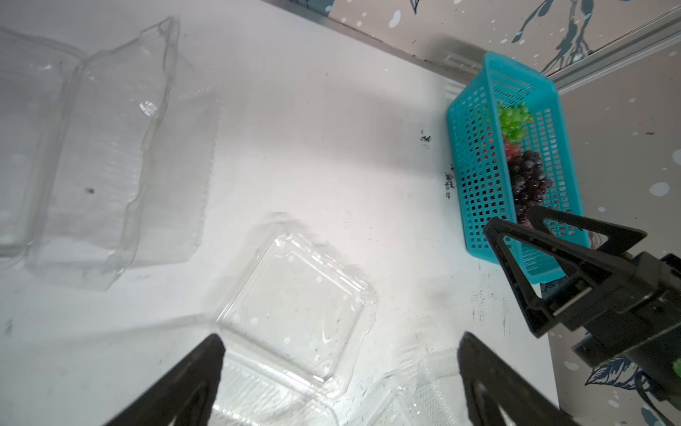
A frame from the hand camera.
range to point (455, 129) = 46.0 cm.
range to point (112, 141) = 22.9 cm.
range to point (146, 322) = 22.2 cm.
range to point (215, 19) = 29.3 cm.
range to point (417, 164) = 42.5 cm.
